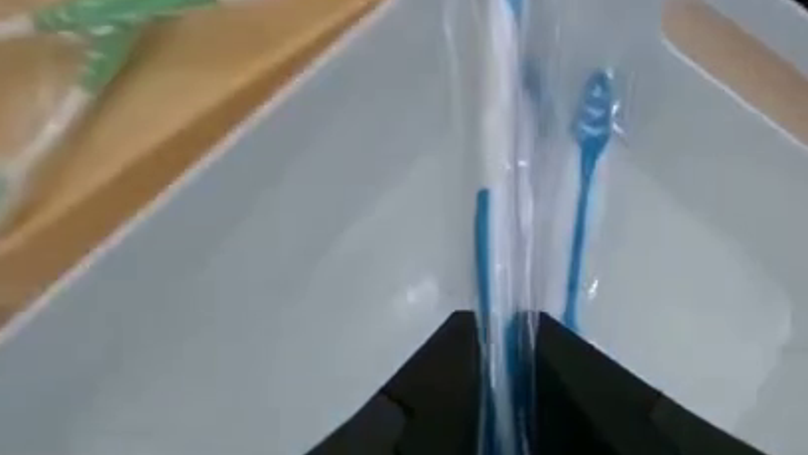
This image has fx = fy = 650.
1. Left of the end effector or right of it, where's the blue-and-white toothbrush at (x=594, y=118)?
right
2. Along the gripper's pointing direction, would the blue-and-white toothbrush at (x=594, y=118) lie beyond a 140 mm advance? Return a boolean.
False
